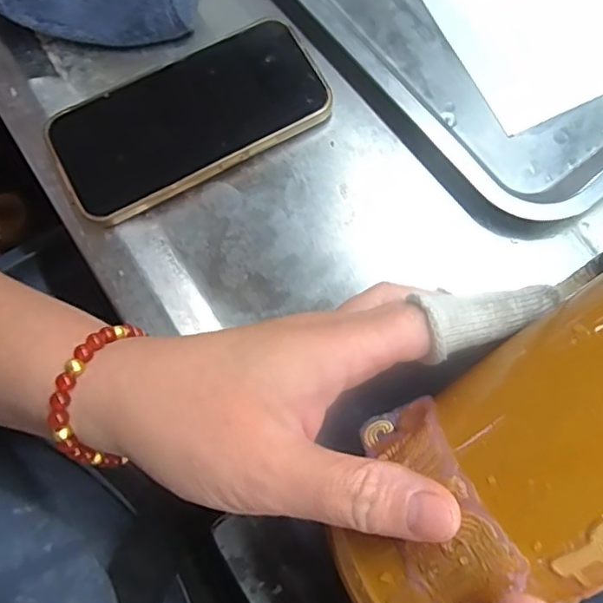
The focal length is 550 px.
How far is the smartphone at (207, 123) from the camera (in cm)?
32.4
